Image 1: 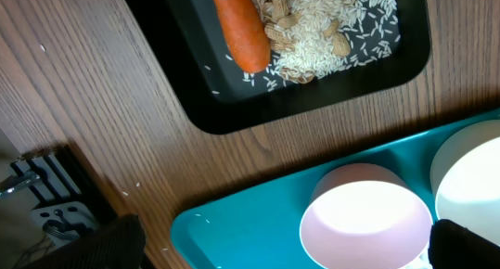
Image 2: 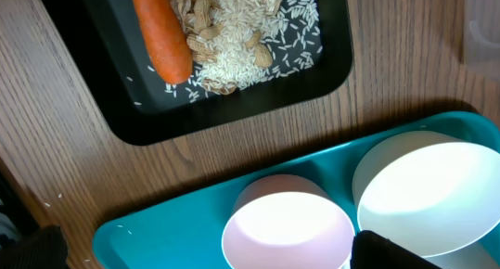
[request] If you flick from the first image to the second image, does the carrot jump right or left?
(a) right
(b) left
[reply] b
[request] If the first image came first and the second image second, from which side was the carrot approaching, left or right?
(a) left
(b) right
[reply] b
